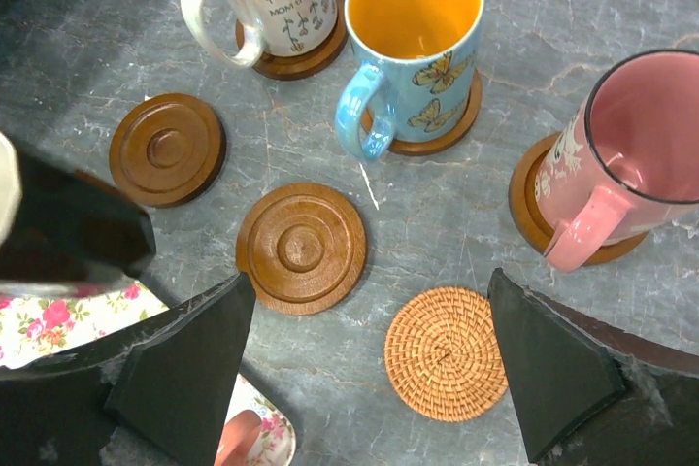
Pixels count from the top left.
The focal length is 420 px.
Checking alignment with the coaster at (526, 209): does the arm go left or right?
right
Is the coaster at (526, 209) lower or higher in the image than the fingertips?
higher
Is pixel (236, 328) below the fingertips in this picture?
yes
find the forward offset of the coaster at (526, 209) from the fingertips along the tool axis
roughly 14.1 cm
